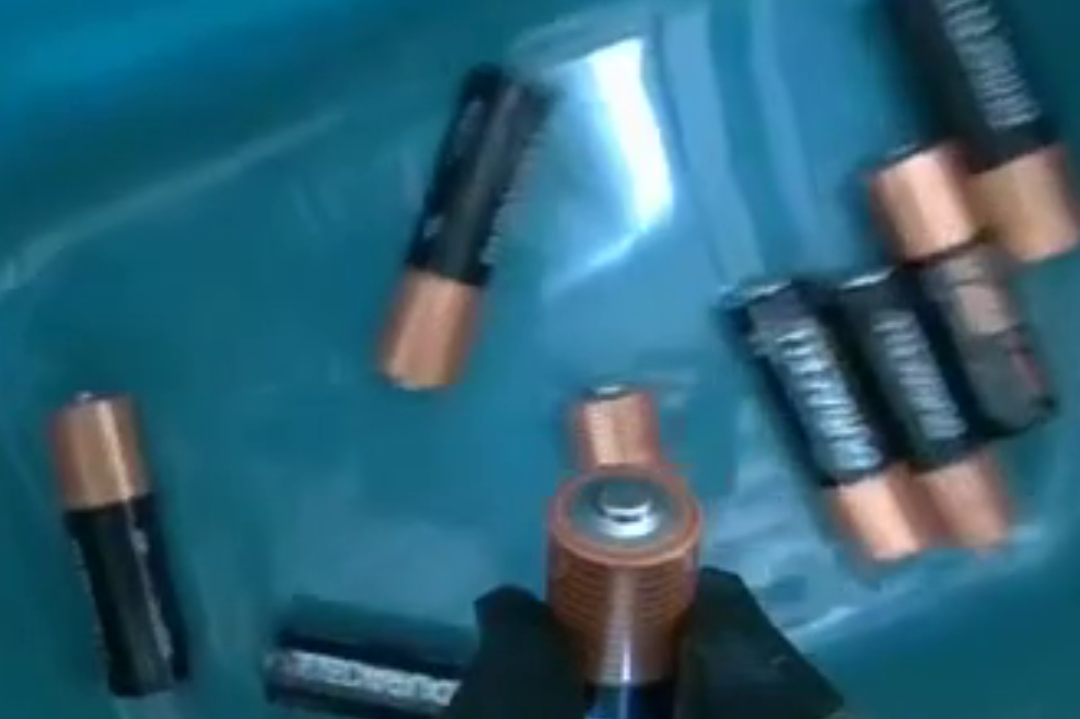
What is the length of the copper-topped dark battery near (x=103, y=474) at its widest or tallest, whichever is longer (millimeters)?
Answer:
Roughly 49 mm
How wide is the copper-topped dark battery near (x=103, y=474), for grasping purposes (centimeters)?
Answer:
Roughly 1.4 cm
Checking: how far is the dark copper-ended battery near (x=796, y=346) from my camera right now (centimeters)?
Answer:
Roughly 16.8 cm
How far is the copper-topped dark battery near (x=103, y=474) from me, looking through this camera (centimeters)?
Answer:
Roughly 16.8 cm
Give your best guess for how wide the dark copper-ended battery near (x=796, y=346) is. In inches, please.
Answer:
Roughly 0.5 in
